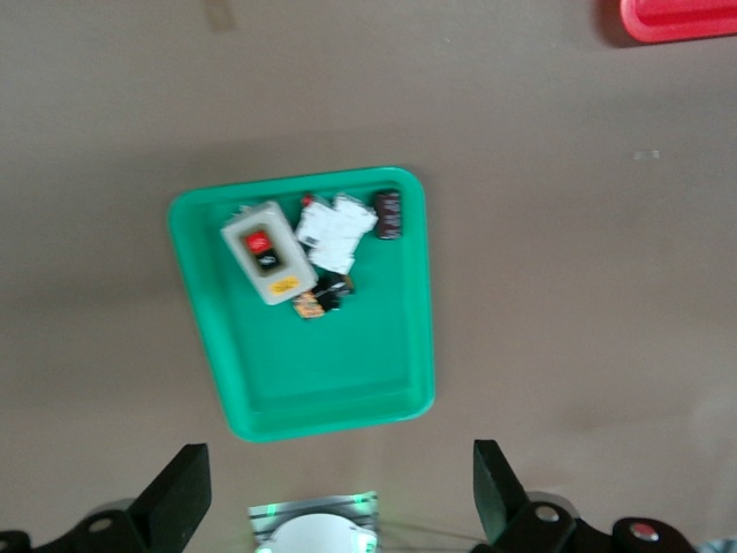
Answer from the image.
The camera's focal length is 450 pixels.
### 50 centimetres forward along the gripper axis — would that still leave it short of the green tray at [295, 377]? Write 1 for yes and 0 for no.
0

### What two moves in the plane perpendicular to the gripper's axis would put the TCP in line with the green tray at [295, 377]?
Left 8.9 centimetres, then down 9.7 centimetres

